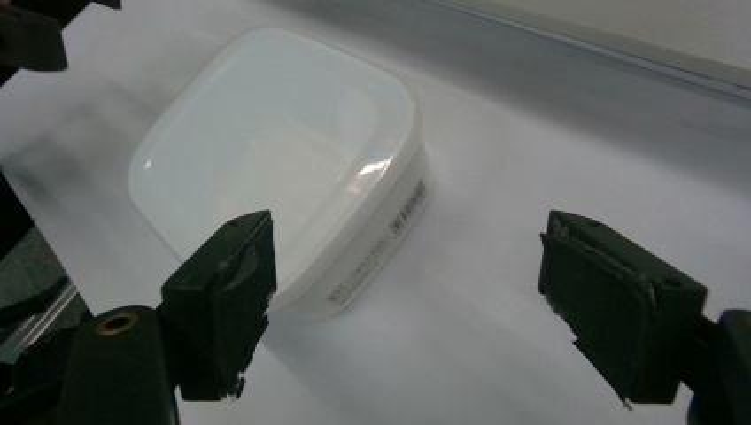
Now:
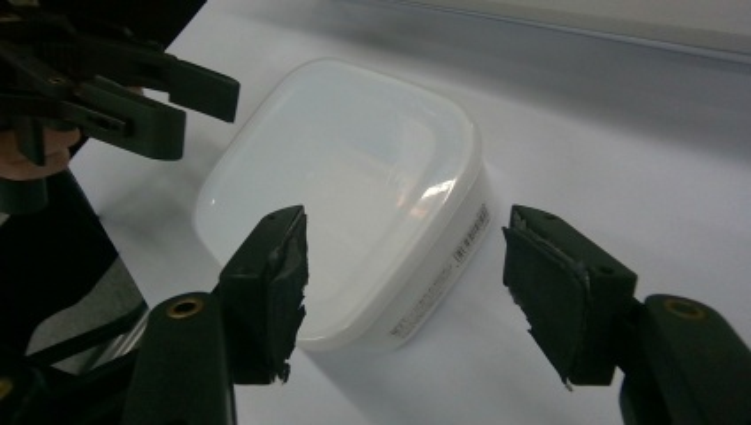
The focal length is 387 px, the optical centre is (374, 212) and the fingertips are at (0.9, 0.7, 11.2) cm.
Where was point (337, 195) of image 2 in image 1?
[278, 165]
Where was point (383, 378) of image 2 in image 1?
[320, 343]
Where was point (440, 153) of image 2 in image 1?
[381, 129]
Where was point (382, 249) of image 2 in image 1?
[320, 218]
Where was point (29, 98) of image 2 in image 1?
out of view
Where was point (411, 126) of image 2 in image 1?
[356, 101]
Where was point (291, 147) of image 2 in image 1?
[234, 114]
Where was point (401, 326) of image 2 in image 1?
[338, 293]
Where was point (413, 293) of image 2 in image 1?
[350, 261]
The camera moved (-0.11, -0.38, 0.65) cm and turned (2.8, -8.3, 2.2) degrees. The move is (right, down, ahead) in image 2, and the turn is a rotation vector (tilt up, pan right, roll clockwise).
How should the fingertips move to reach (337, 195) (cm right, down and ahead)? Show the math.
Same point in image 1: (278, 165)
Lens distortion: small
Without the rotation = (278, 165) rotated by (-2.8, 8.3, -2.2) degrees = (335, 188)
Parallax in y = 188 - 195 = -7 px, too small to triangulate
Depth ≈ 15.7 cm
Right of the camera = (x - centre x) · depth / focal length = (337 - 374) · 15.7 / 387 = -1.5 cm
Down from the camera = (y - centre y) · depth / focal length = (195 - 212) · 15.7 / 387 = -0.7 cm
Offset = (right, down, depth) - fingertips = (-1.5, -0.7, 15.7) - (0.9, 0.7, 11.2) = (-2.4, -1.4, 4.5) cm
Between the fingers? no
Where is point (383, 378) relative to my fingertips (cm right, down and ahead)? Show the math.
Same point in image 1: (320, 343)
Lens distortion: small
Without the rotation = (320, 343) rotated by (-2.8, 8.3, -2.2) degrees = (381, 364)
Parallax in y = 364 - 378 = -14 px
Pixels from centre = 364 - 212 = 152 px
Depth = (focal length · move down - pixels from centre · move ahead) / parallax = (387 · (-0.38) - 152 · 0.65) / (-14) = (-147.06 - 98.8) / (-14) = -245.86 / (-14) = 17.6 cm
Right of the camera = (x - centre x) · depth / focal length = (383 - 374) · 17.6 / 387 = 0.4 cm
Down from the camera = (y - centre y) · depth / focal length = (378 - 212) · 17.6 / 387 = 7.5 cm
Offset = (right, down, depth) - fingertips = (0.4, 7.5, 17.6) - (0.9, 0.7, 11.2) = (-0.5, 6.8, 6.4) cm
Between the fingers? no
